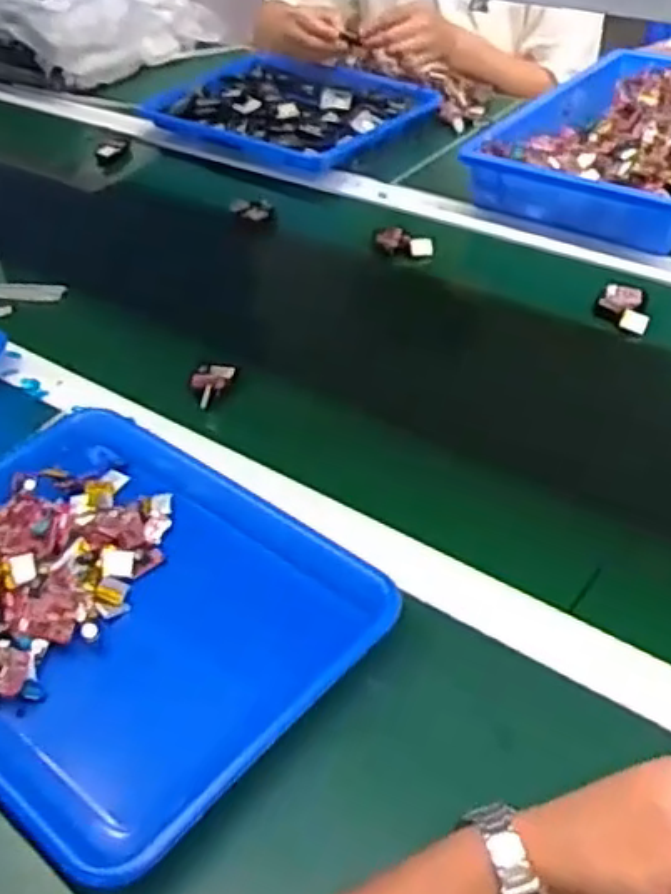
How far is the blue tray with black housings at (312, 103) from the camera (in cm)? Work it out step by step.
Edge pixels: (141, 109), (438, 96)
Actual size ≈ 35.8 cm
Size in the image = √((438 - 141)² + (109 - 96)²) = 297 px
Focal length ≈ 970 px
Distance from the camera = focal length · actual size / size in the image = 970 · 35.8 / 297 = 116.9 cm
